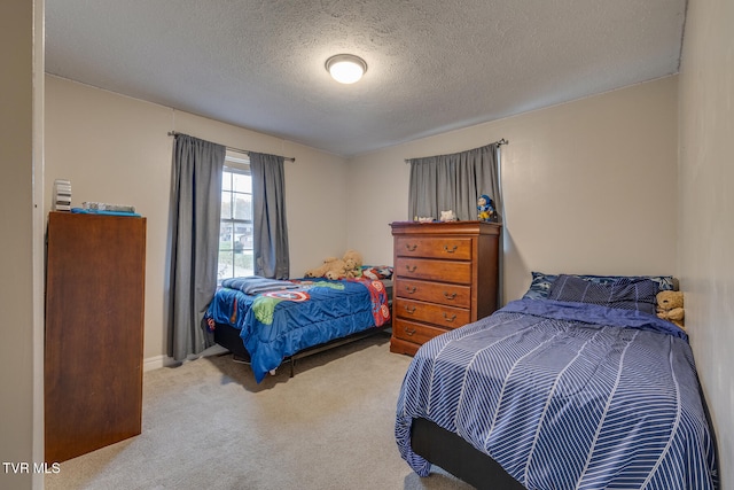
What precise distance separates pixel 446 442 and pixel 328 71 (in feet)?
7.97

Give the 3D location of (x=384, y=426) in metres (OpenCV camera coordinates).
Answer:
(0.11, 1.16, 2.02)

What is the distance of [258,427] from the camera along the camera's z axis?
200 centimetres

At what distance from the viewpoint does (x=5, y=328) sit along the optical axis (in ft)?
1.32

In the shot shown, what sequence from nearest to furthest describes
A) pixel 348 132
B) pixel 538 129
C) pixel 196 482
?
pixel 196 482, pixel 538 129, pixel 348 132

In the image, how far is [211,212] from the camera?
3227 mm

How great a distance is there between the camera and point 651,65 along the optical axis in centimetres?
227

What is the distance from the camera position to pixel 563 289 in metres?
2.52

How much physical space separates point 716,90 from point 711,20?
285mm

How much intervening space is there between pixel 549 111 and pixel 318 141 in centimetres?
257

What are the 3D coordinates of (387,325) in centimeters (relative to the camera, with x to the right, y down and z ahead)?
(24, 96, 378)

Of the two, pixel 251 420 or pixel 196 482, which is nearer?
pixel 196 482

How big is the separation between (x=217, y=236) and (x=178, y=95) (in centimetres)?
133

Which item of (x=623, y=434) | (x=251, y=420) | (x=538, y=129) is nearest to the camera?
(x=623, y=434)

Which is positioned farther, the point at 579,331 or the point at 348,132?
the point at 348,132

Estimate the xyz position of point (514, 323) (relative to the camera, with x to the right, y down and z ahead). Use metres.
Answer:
(0.90, 0.48, 1.92)

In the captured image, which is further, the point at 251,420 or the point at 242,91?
the point at 242,91

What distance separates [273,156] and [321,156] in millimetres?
836

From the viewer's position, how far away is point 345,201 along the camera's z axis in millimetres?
4738

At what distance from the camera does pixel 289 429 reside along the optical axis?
197 cm

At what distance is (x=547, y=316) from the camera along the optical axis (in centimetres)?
208

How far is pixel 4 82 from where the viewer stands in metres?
0.41

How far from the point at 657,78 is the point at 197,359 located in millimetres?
4680
